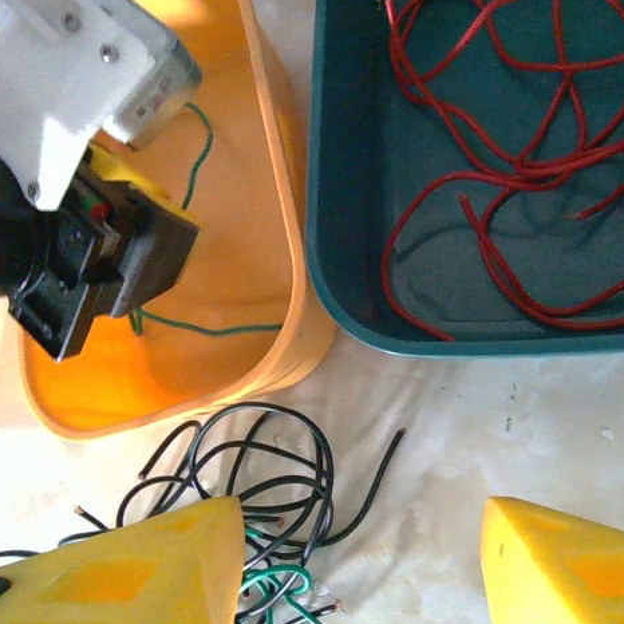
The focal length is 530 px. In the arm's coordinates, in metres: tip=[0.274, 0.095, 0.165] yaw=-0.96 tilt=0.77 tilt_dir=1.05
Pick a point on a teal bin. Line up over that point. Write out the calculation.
Teal bin: at (378, 145)
Going straight down, the gripper lands at: (491, 478)
Gap right in the picture ≈ -0.047 m
Gap up in the picture ≈ 0.168 m
Picture right, in the arm's axes = (cos(yaw), sin(yaw)) = (cos(-0.96), sin(-0.96)) = (0.574, -0.819)
Picture up, in the arm's axes = (-sin(yaw), cos(yaw)) = (0.819, 0.574)
Move = gap right * picture right + gap up * picture up = -0.047 * (0.574, -0.819) + 0.168 * (0.819, 0.574) = (0.111, 0.135) m
Goal = tip + move = (0.274, 0.095) + (0.111, 0.135) = (0.385, 0.230) m
Distance to move = sqrt(0.111^2 + 0.135^2) = 0.175 m
Lined up before the move (within 0.02 m)? 0.175 >= 0.02, so no
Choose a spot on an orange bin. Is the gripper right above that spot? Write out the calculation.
Orange bin: at (244, 277)
Going straight down, the gripper lands at: (491, 478)
Gap right in the picture ≈ -0.131 m
Gap up in the picture ≈ 0.108 m
Picture right, in the arm's axes = (cos(yaw), sin(yaw)) = (cos(-0.96), sin(-0.96)) = (0.574, -0.819)
Picture up, in the arm's axes = (-sin(yaw), cos(yaw)) = (0.819, 0.574)
Move = gap right * picture right + gap up * picture up = -0.131 * (0.574, -0.819) + 0.108 * (0.819, 0.574) = (0.013, 0.169) m
Goal = tip + move = (0.274, 0.095) + (0.013, 0.169) = (0.287, 0.264) m
Distance to move = sqrt(0.013^2 + 0.169^2) = 0.169 m
Lined up (within 0.02 m)? 0.169 >= 0.02, so no
